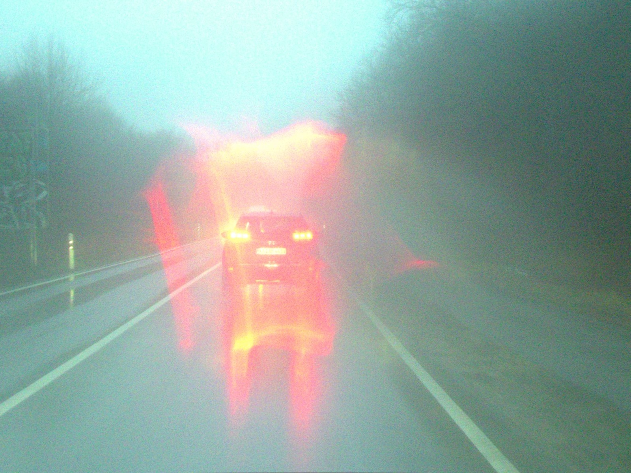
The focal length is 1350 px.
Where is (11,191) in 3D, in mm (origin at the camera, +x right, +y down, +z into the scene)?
(-9255, -1366, 40982)

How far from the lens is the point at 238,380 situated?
22.8 metres

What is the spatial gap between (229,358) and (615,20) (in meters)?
18.3

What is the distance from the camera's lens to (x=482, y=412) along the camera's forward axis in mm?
10014

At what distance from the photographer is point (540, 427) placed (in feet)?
32.7

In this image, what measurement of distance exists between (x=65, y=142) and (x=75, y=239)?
3810 millimetres

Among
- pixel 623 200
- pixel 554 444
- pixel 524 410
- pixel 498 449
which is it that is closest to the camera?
pixel 498 449

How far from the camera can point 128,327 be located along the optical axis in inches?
674

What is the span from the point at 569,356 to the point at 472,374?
3.35ft

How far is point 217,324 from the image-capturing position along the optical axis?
22.9 meters

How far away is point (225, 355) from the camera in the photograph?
22807mm

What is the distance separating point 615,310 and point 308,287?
5.05 meters

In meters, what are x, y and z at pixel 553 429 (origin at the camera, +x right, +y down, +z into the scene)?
(1.74, 1.40, 9.91)

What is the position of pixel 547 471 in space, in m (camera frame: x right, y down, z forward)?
(1.33, 1.34, 7.79)

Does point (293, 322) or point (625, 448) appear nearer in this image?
point (625, 448)

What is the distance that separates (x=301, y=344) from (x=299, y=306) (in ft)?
2.12

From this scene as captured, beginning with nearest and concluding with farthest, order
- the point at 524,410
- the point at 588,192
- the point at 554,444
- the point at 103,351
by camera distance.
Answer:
the point at 554,444, the point at 524,410, the point at 103,351, the point at 588,192

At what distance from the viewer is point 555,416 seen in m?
10.6

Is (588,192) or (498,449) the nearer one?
(498,449)

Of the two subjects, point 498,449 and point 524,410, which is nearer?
point 498,449

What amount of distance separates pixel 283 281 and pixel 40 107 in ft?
66.0

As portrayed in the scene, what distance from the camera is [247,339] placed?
75.1 ft

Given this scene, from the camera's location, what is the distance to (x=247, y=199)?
22662mm
